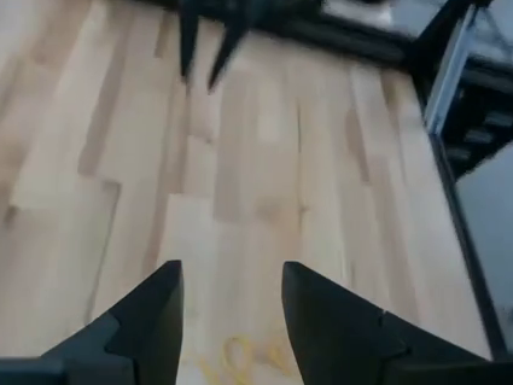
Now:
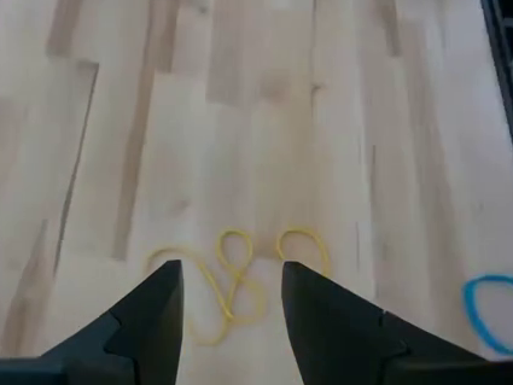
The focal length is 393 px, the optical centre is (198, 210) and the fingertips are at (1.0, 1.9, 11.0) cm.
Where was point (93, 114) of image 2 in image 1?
[115, 229]
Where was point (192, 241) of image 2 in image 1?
[200, 349]
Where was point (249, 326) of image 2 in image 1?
out of view
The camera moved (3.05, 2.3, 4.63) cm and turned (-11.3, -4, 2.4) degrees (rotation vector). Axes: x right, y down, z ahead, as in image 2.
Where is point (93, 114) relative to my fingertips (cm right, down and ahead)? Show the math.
Same point in image 1: (115, 229)
Lens distortion: small
With the camera's turn undone = (115, 229) rotated by (11.3, 4, -2.4) degrees = (142, 154)
Shift in x = 142 - 93 = 49 px
Pixels from centre = 142 - 198 = -56 px
Depth = (focal length * move right - pixels from centre * move ahead) / shift = (393 * 3.05 - (-56) * 4.63) / 49 = (1198.65 - (-259.28)) / 49 = 1457.93 / 49 = 29.8 cm
Right of the camera = (x - centre x) * depth / focal length = (93 - 198) * 29.8 / 393 = -8.0 cm
Down from the camera = (y - centre y) * depth / focal length = (114 - 210) * 29.8 / 393 = -7.3 cm
Offset = (right, down, depth) - fingertips = (-8.0, -7.3, 29.8) - (1.0, 1.9, 11.0) = (-9.0, -9.2, 18.8) cm
Is that point where the fingertips would close? no
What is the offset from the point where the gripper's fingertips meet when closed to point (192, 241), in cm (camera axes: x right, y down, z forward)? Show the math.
Same point in image 1: (200, 349)
Lens distortion: small
With the camera's turn undone = (200, 349) rotated by (11.3, 4, -2.4) degrees = (231, 266)
Shift in x = 231 - 192 = 39 px
Pixels from centre = 231 - 198 = 33 px
Depth = (focal length * move right - pixels from centre * move ahead) / shift = (393 * 3.05 - 33 * 4.63) / 39 = (1198.65 - 152.79) / 39 = 1045.86 / 39 = 26.8 cm
Right of the camera = (x - centre x) * depth / focal length = (192 - 198) * 26.8 / 393 = -0.4 cm
Down from the camera = (y - centre y) * depth / focal length = (241 - 210) * 26.8 / 393 = 2.1 cm
Offset = (right, down, depth) - fingertips = (-0.4, 2.1, 26.8) - (1.0, 1.9, 11.0) = (-1.4, 0.2, 15.8) cm
Is that point where the fingertips would close? no
